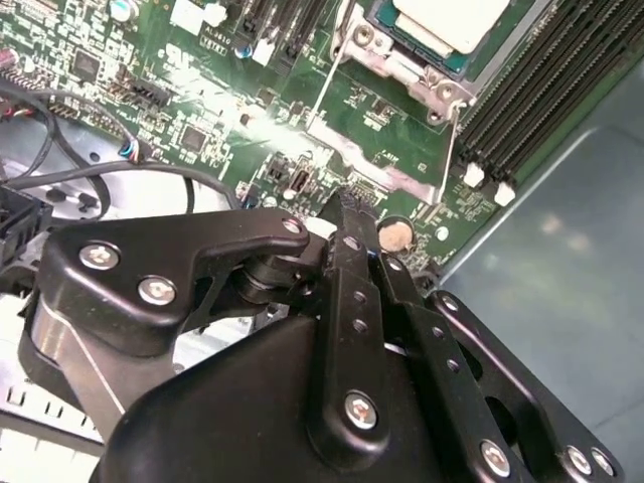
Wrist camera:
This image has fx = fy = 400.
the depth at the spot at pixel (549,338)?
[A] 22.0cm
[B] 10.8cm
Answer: A
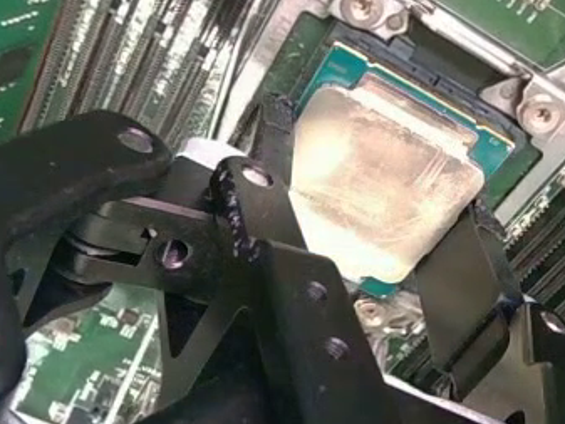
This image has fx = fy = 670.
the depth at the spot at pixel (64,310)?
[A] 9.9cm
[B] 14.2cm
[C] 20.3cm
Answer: A
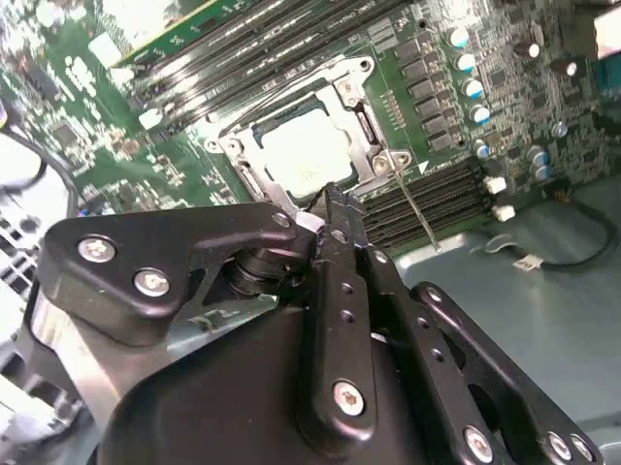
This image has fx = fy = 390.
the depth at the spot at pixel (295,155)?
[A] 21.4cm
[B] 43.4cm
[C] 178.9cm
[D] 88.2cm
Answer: A
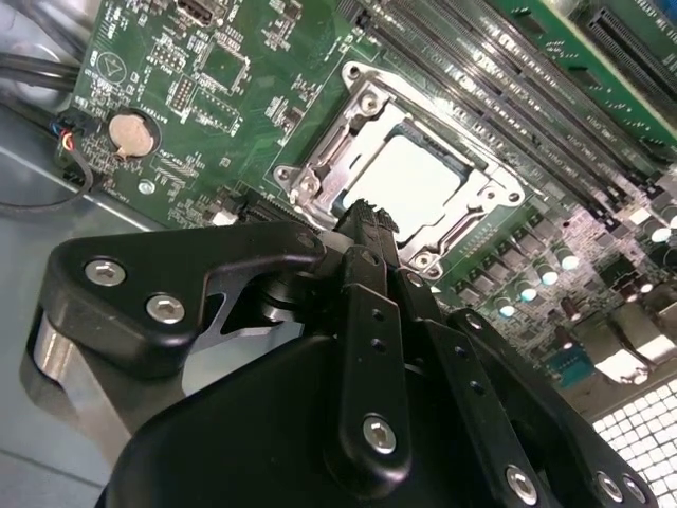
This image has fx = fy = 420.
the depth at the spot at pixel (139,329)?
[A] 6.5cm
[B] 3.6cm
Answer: A
